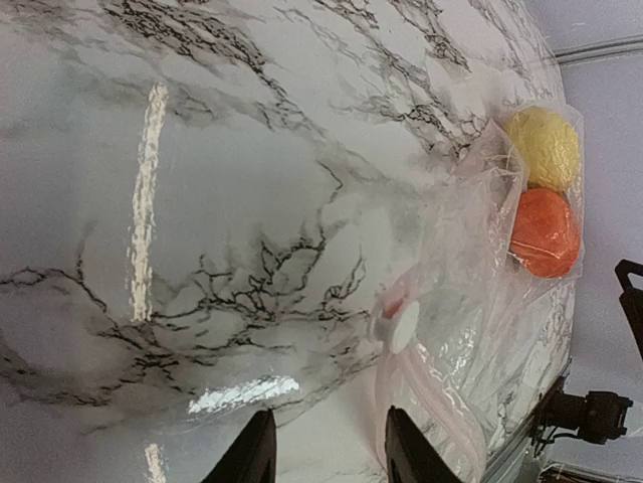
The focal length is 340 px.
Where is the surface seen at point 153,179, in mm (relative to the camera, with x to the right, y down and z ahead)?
(-56, -22, 98)

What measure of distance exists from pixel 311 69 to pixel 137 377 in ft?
0.46

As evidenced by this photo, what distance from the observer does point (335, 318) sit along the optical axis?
0.485ft

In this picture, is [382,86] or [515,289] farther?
[515,289]

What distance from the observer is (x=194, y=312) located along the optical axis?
0.352 feet

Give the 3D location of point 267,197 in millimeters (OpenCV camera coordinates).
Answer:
(-22, -19, 125)

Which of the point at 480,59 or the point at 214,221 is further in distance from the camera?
the point at 480,59

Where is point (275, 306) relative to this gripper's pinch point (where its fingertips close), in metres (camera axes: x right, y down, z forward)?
(-0.021, -0.031, 0.035)

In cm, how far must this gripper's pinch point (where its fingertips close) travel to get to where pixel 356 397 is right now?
6.9

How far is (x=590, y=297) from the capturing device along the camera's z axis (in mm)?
590

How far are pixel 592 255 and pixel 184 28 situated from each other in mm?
809

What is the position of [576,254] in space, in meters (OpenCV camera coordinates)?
(0.219, 0.005, 0.244)

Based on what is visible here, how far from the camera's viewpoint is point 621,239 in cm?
54.3

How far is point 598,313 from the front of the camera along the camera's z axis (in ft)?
1.89

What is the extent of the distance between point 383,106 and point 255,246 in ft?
0.34

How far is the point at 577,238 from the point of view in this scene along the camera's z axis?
0.24 m

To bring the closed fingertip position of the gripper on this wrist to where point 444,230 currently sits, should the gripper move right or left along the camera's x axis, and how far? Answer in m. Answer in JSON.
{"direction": "right", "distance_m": 0.073}

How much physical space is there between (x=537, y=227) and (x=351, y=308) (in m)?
0.19

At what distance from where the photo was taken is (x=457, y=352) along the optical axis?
223mm

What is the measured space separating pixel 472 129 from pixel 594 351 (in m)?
0.68

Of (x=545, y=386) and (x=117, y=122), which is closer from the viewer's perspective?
(x=117, y=122)

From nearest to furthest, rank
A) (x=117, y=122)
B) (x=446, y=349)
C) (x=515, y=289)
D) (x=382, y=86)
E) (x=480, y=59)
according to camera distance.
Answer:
(x=117, y=122) → (x=382, y=86) → (x=446, y=349) → (x=480, y=59) → (x=515, y=289)

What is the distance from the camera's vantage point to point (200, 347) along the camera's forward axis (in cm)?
10.8

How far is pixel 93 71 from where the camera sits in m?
0.08

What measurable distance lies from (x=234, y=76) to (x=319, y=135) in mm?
45

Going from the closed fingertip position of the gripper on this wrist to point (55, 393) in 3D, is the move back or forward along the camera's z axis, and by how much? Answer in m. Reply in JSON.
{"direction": "back", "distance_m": 0.018}

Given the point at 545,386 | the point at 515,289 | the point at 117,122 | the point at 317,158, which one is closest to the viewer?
the point at 117,122
